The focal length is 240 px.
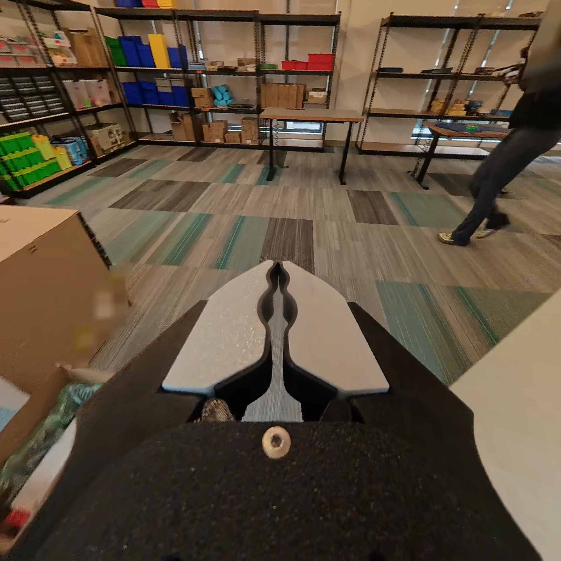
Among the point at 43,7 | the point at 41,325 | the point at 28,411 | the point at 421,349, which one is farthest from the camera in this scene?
the point at 43,7

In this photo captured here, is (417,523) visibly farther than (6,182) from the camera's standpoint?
No

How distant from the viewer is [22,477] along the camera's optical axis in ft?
2.64

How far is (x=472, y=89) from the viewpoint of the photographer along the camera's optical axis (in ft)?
13.71

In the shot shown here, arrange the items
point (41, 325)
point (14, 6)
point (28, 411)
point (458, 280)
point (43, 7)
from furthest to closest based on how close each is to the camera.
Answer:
point (43, 7) > point (14, 6) > point (458, 280) > point (41, 325) > point (28, 411)

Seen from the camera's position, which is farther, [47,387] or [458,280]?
[458,280]

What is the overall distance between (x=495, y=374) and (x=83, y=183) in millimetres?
4408

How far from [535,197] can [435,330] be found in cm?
323.0

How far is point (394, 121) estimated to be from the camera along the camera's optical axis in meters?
4.59

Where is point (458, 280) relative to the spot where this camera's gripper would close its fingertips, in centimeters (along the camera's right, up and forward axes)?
(138.0, -1.3, 167.6)

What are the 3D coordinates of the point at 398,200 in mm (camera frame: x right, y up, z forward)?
(1464, 989, 2922)

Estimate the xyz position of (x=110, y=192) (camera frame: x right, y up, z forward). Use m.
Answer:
(-2.112, 1.095, 2.926)

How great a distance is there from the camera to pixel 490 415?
0.90 m

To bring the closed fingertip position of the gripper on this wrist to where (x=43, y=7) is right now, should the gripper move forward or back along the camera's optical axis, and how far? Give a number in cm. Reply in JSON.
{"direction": "forward", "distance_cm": 317.9}

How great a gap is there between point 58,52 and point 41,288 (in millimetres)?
4103

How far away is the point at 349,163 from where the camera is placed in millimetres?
4077

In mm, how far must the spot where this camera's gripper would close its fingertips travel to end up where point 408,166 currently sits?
4796

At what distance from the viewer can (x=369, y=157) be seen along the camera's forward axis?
4332 millimetres

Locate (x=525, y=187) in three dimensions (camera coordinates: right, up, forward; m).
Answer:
(3.487, 1.320, 3.349)

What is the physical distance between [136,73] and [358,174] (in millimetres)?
4615

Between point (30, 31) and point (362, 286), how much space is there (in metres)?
4.65

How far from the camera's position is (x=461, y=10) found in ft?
11.85

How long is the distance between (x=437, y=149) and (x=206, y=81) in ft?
15.18

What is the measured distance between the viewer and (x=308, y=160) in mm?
4120

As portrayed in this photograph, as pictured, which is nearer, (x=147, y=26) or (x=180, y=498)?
(x=180, y=498)

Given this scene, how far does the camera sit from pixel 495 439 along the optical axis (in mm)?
868

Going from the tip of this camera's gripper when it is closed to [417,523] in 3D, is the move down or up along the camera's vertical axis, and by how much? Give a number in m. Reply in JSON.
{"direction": "down", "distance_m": 0.050}
